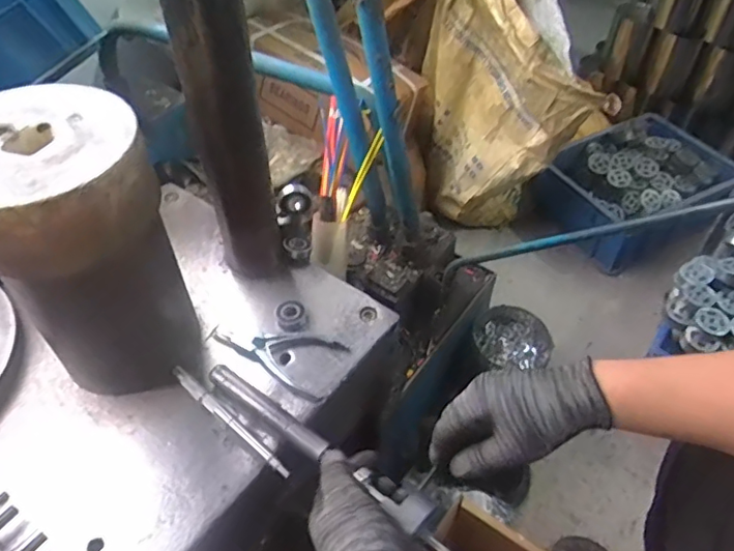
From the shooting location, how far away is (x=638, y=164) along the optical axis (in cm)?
132.6

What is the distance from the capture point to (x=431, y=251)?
85.8cm

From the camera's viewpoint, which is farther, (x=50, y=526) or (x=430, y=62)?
(x=430, y=62)

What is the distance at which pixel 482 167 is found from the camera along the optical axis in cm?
120.1

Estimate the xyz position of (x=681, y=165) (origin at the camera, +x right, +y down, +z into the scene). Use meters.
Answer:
(0.774, -0.271, 1.387)

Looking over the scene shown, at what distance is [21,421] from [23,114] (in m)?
0.288

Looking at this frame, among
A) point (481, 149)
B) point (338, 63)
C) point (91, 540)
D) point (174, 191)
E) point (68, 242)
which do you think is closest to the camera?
point (68, 242)

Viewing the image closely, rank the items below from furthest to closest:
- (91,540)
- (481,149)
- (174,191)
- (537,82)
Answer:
(481,149) > (537,82) > (174,191) > (91,540)

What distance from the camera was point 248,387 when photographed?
567mm

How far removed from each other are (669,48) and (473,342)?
1176 millimetres

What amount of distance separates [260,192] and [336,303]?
14.8 centimetres

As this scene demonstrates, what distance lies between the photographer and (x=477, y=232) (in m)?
1.410

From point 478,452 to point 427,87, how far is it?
97.9 cm

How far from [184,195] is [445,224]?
732 millimetres

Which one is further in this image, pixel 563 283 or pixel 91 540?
pixel 563 283

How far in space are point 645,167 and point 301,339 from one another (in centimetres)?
105.4

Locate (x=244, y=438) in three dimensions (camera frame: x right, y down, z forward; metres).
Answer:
(-0.112, 0.150, 0.546)

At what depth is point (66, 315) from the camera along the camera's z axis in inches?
19.67

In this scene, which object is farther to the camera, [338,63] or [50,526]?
[338,63]

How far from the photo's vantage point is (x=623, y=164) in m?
1.333

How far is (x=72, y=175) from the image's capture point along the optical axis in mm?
407

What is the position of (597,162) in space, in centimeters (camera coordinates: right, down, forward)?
(55.2, -27.1, 136.0)

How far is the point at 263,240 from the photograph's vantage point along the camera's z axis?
66.7 centimetres
